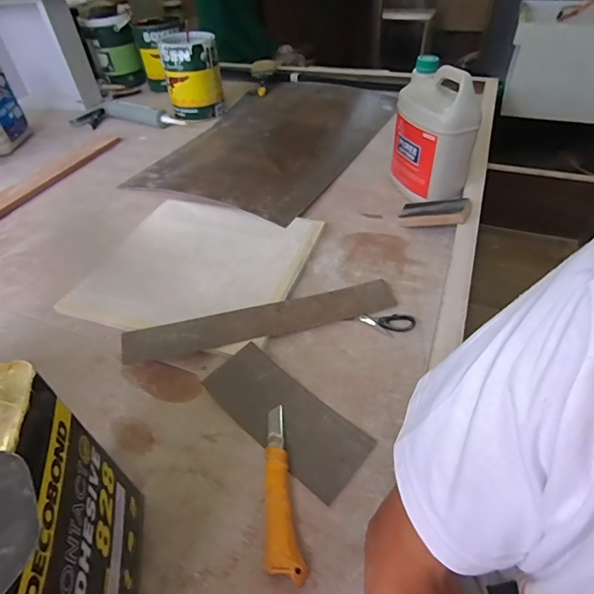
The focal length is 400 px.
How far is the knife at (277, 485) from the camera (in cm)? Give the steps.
Opposite edges: (270, 411), (297, 586)
True size parallel to the image plane ≈ 19.4 cm
Apparent size = √((297 − 270)² + (586 − 411)²) = 177 px
Depth = focal length × true size / apparent size = 400 × 19.4 / 177 = 43.8 cm
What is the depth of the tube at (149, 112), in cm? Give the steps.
Opposite edges: (101, 106), (186, 124)
True size parallel to the image plane ≈ 26.5 cm
Apparent size = √((186 − 101)² + (124 − 106)²) = 87 px
Depth = focal length × true size / apparent size = 400 × 26.5 / 87 = 121.8 cm
